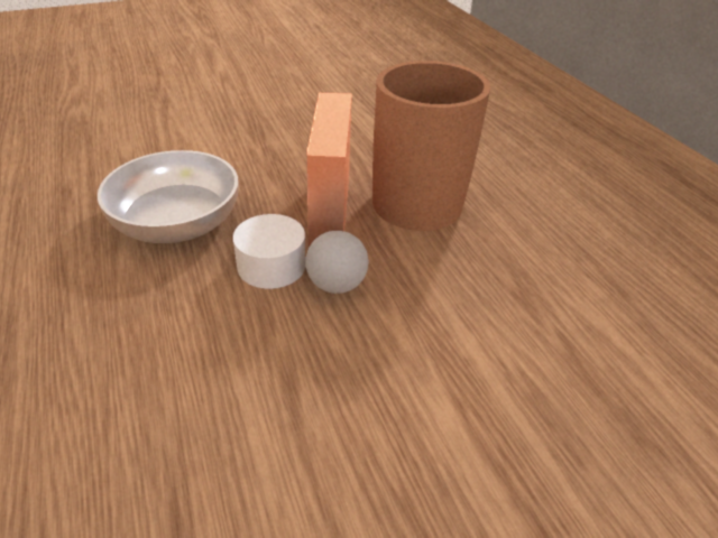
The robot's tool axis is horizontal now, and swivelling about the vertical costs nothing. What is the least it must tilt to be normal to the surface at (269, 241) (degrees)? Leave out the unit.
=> 90
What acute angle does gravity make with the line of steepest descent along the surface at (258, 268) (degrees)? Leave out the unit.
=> 0
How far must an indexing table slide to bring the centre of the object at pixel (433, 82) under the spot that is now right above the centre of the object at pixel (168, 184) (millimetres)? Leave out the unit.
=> 186
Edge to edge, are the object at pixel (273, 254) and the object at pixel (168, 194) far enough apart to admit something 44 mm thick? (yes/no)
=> no
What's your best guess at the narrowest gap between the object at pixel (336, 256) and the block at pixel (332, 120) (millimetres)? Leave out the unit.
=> 14
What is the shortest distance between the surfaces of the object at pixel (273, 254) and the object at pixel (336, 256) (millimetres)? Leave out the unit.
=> 5
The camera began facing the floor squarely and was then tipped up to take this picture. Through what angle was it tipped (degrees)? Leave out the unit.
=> 49
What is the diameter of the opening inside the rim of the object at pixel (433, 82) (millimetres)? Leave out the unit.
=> 67
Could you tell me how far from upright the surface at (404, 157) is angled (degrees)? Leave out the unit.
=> 1
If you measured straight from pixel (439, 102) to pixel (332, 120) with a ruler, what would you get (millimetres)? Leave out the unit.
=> 90
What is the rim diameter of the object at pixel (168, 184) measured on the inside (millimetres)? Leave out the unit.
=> 95
